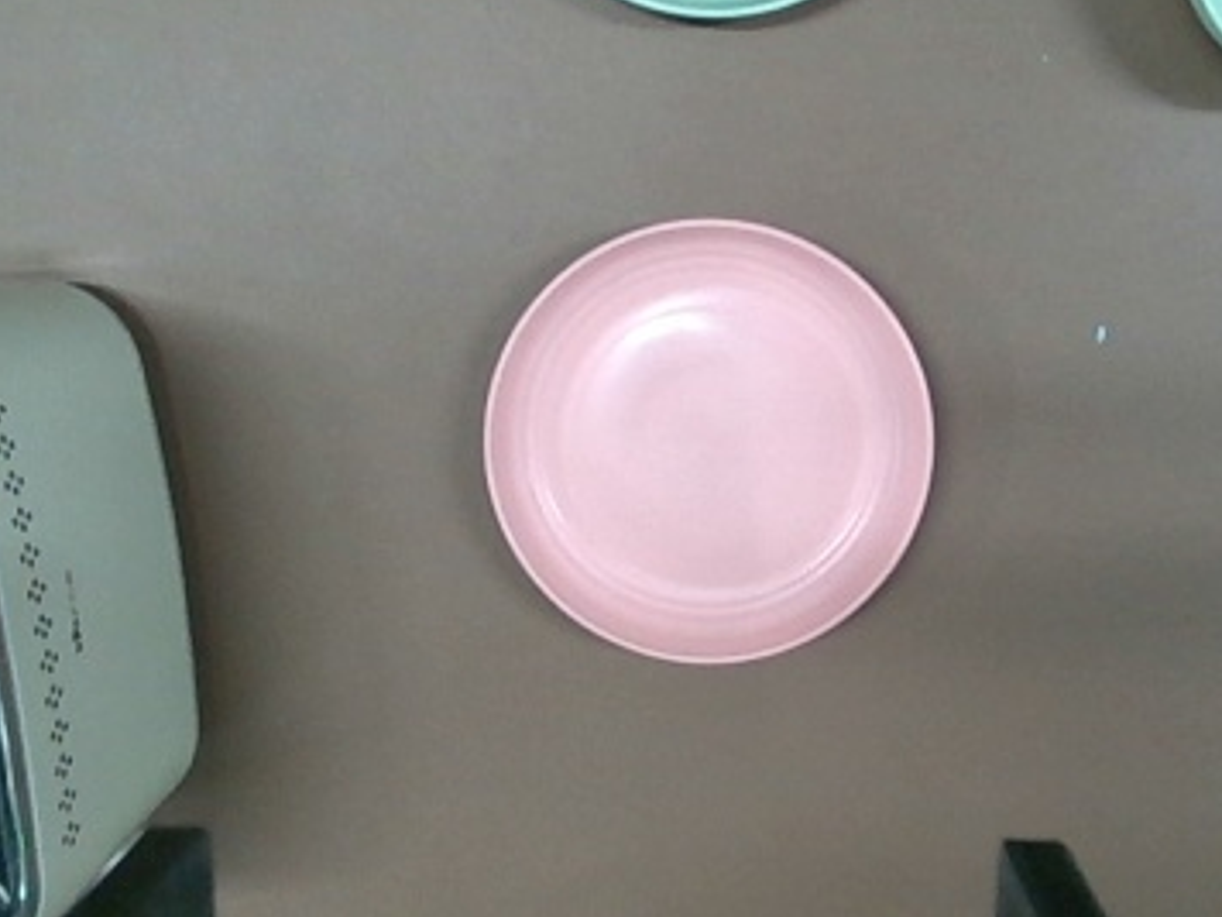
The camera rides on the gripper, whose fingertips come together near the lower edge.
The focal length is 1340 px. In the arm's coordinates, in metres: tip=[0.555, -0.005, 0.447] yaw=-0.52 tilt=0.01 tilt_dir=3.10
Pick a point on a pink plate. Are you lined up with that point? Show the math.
Pink plate: at (705, 444)
Spot straight below the gripper: (679, 454)
Gap right in the picture ≈ 0.013 m
Gap up in the picture ≈ 0.004 m
Picture right, in the arm's axes = (cos(yaw), sin(yaw)) = (cos(-0.52), sin(-0.52)) = (0.868, -0.497)
Picture up, in the arm's axes = (-sin(yaw), cos(yaw)) = (0.497, 0.868)
Move = gap right × picture right + gap up × picture up = 0.013 × (0.868, -0.497) + 0.004 × (0.497, 0.868) = (0.013, -0.003) m
Target = tip + move = (0.555, -0.005) + (0.013, -0.003) = (0.568, -0.008) m
Distance to move = √(0.013² + (-0.003)²) = 0.013 m
Lined up (within 0.02 m)? 0.013 < 0.02, so yes
